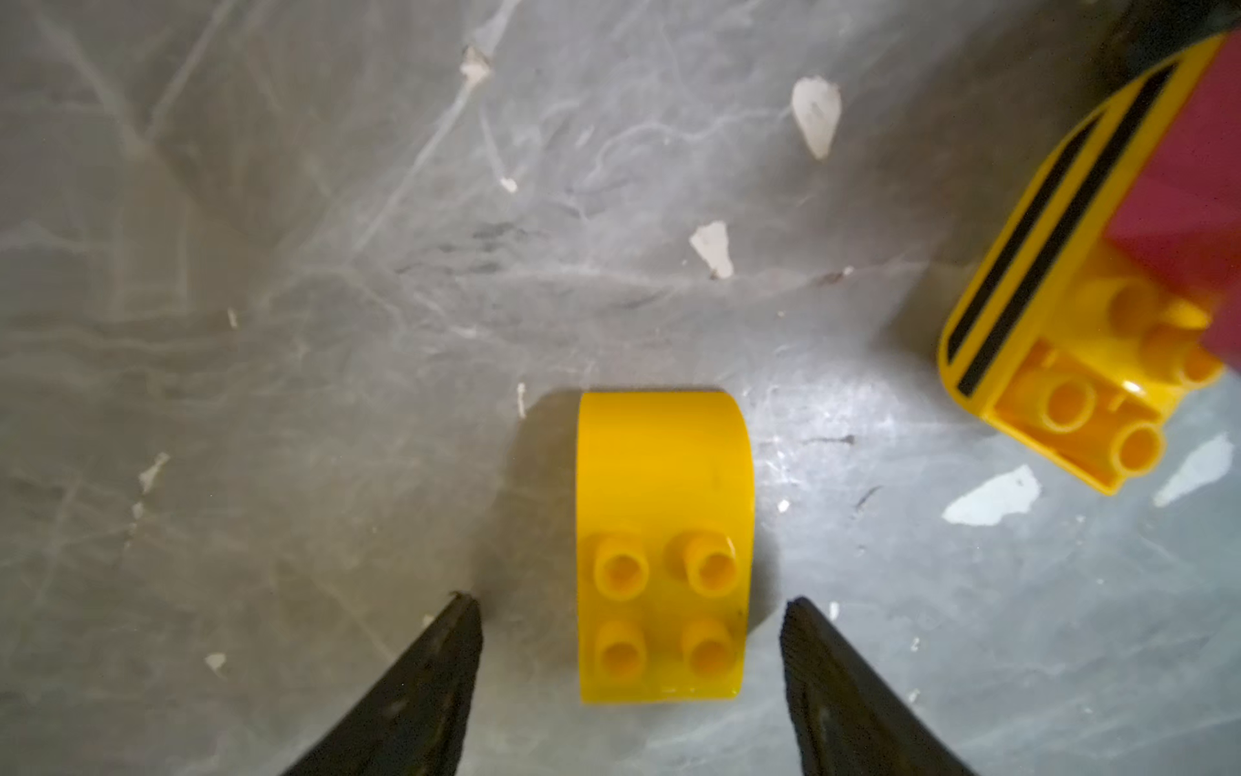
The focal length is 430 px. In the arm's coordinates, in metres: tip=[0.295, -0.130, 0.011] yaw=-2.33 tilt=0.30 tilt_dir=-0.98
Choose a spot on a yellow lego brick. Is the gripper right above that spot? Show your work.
Yellow lego brick: at (1075, 359)
Going straight down, the gripper lands at: (622, 602)
Gap right in the picture ≈ 0.072 m
Gap up in the picture ≈ 0.056 m
Picture right, in the arm's axes = (cos(yaw), sin(yaw)) = (cos(-2.33), sin(-2.33)) = (-0.688, -0.725)
Picture up, in the arm's axes = (-sin(yaw), cos(yaw)) = (0.725, -0.688)
Move = gap right × picture right + gap up × picture up = 0.072 × (-0.688, -0.725) + 0.056 × (0.725, -0.688) = (-0.009, -0.091) m
Target = tip + move = (0.295, -0.130) + (-0.009, -0.091) = (0.286, -0.221) m
Length of the move = √((-0.009)² + (-0.091)²) = 0.091 m
Lined up (within 0.02 m)? 0.091 ≥ 0.02, so no
